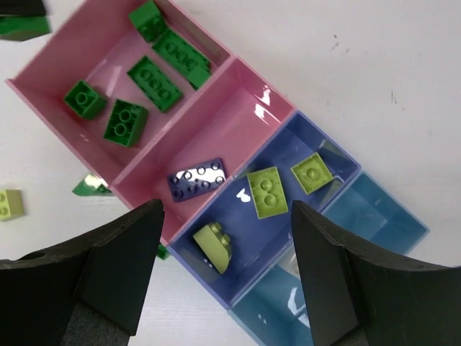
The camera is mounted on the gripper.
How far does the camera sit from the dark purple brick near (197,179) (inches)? 12.0 in
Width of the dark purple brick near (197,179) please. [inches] 1.2 in
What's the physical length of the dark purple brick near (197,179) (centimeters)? 6.2 cm
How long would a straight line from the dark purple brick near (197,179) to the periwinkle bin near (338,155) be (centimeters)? 14.6 cm
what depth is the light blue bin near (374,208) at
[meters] 0.295 m
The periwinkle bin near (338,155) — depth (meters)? 0.251 m
